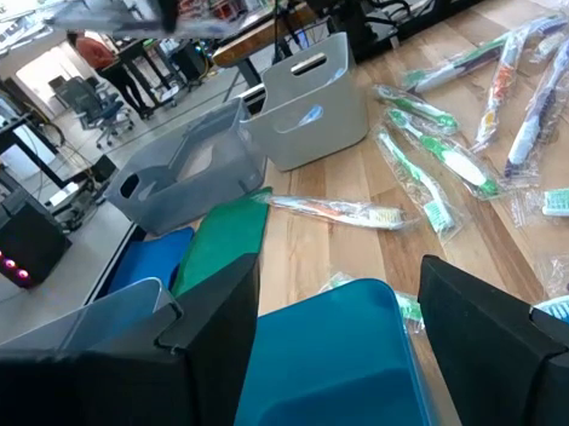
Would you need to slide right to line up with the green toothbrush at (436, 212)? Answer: yes
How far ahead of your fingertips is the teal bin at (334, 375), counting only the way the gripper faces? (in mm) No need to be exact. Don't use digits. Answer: ninety millimetres
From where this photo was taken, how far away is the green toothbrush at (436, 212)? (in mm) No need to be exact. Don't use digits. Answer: three hundred eight millimetres
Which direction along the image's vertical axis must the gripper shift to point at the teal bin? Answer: down
